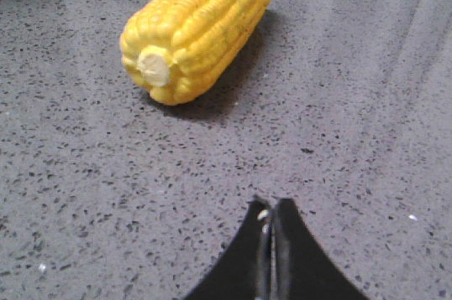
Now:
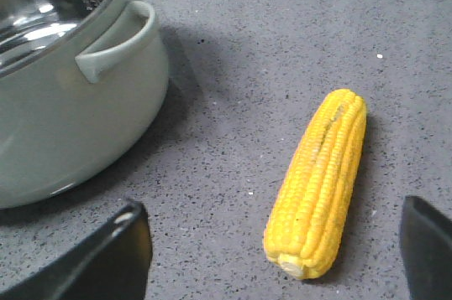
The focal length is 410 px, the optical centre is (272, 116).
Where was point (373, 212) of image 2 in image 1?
[265, 75]
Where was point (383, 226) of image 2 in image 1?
[275, 86]
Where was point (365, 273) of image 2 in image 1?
[248, 118]
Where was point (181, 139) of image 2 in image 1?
out of view
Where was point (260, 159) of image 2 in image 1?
hidden
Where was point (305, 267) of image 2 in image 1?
[174, 68]
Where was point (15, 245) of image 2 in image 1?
out of view
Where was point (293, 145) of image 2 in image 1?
hidden
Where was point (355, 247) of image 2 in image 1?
[240, 96]
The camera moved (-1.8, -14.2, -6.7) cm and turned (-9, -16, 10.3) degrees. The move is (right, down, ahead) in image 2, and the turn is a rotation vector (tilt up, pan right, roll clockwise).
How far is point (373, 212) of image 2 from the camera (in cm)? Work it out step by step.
Same point in image 1: (265, 75)
Lens distortion: small
Corrected for the turn = (265, 75) rotated by (9, 16, -10.3) degrees = (369, -3)
Parallax in y = -3 - 212 = -215 px
Pixels from centre = -3 - 116 = -119 px
Depth = (focal length × move down - pixels from centre × move ahead) / parallax = (410 × (-14.2) - (-119) × (-6.7)) / (-215) = (-5822 - 797.3) / (-215) = -6619.3 / (-215) = 30.8 cm
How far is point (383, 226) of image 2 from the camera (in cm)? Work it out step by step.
Same point in image 1: (275, 86)
Lens distortion: small
Corrected for the turn = (275, 86) rotated by (9, 16, -10.3) degrees = (382, 6)
Parallax in y = 6 - 226 = -220 px
Pixels from centre = 6 - 116 = -110 px
Depth = (focal length × move down - pixels from centre × move ahead) / parallax = (410 × (-14.2) - (-110) × (-6.7)) / (-220) = (-5822 - 737) / (-220) = -6559 / (-220) = 29.8 cm
